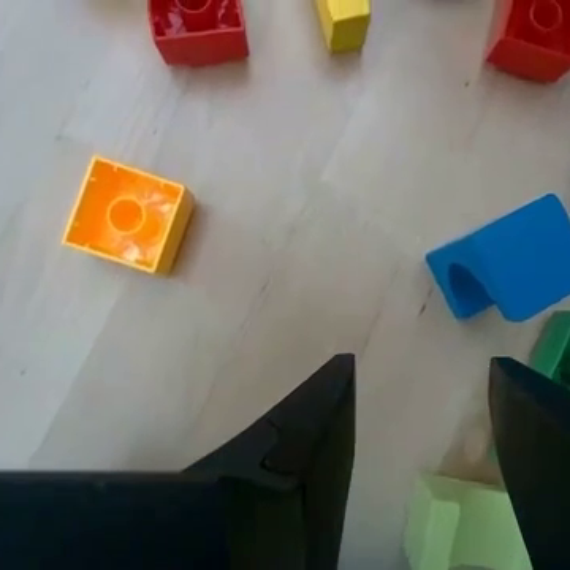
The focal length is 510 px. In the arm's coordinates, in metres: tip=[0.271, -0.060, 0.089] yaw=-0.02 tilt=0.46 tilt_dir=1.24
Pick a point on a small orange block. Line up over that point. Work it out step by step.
Small orange block: at (130, 214)
Going straight down, the gripper lands at: (352, 359)
Gap right in the image ≈ -0.079 m
Gap up in the image ≈ 0.050 m
Image right, in the arm's axes = (cos(yaw), sin(yaw)) = (cos(-0.02), sin(-0.02)) = (1.000, -0.020)
Image up, in the arm's axes = (-sin(yaw), cos(yaw)) = (0.020, 1.000)
Move = gap right · image right + gap up · image up = -0.079 · (1.000, -0.020) + 0.050 · (0.020, 1.000) = (-0.078, 0.052) m
New position = tip + move = (0.271, -0.060) + (-0.078, 0.052) = (0.193, -0.008) m
Length of the move = √((-0.078)² + 0.052²) = 0.094 m
Lined up already (within 0.02 m)? 0.094 ≥ 0.02, so no
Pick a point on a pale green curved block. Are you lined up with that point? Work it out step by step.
Pale green curved block: at (461, 520)
Going straight down, the gripper lands at: (352, 359)
Gap right in the image ≈ 0.040 m
Gap up in the image ≈ -0.060 m
Image right, in the arm's axes = (cos(yaw), sin(yaw)) = (cos(-0.02), sin(-0.02)) = (1.000, -0.020)
Image up, in the arm's axes = (-sin(yaw), cos(yaw)) = (0.020, 1.000)
Move = gap right · image right + gap up · image up = 0.040 · (1.000, -0.020) + (-0.060) · (0.020, 1.000) = (0.039, -0.061) m
New position = tip + move = (0.271, -0.060) + (0.039, -0.061) = (0.310, -0.121) m
Length of the move = √(0.039² + (-0.061)²) = 0.072 m
Lined up (within 0.02 m)? 0.072 ≥ 0.02, so no
